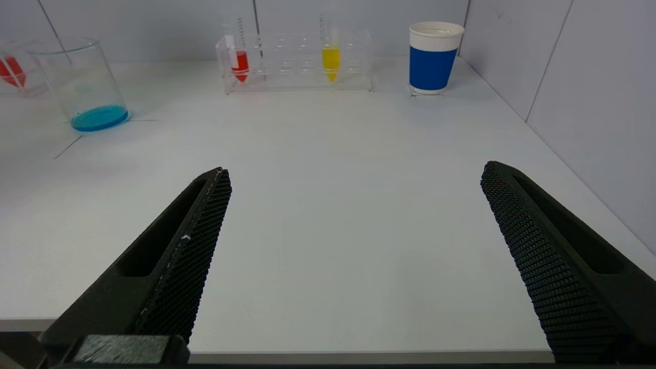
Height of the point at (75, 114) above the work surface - 25mm
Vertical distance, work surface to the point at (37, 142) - 0mm
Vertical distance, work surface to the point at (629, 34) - 131mm
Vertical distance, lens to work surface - 213mm
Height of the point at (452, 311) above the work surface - 0mm
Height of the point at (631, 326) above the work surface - 152mm
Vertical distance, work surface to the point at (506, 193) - 143mm
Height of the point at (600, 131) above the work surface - 50mm
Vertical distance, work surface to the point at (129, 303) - 152mm
